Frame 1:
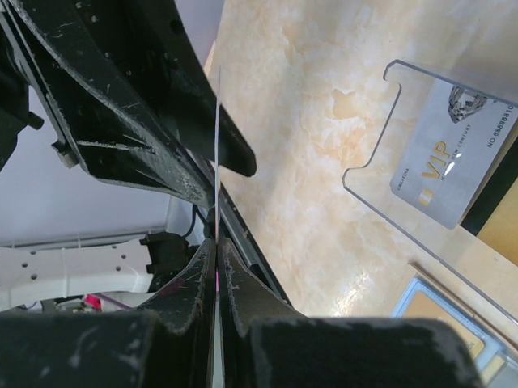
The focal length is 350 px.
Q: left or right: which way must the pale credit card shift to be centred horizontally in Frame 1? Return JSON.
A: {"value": "left"}
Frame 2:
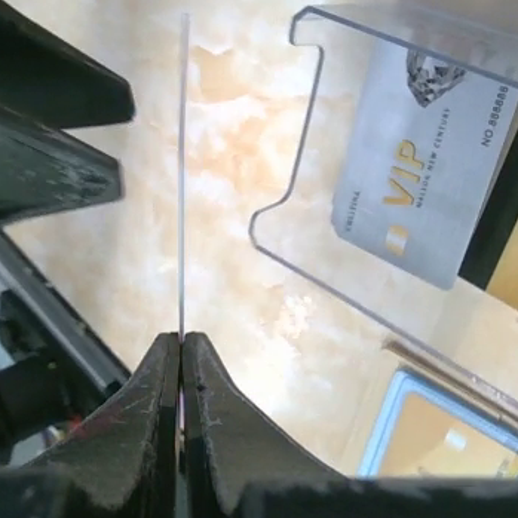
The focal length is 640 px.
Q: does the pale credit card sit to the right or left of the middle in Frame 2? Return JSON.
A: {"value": "right"}
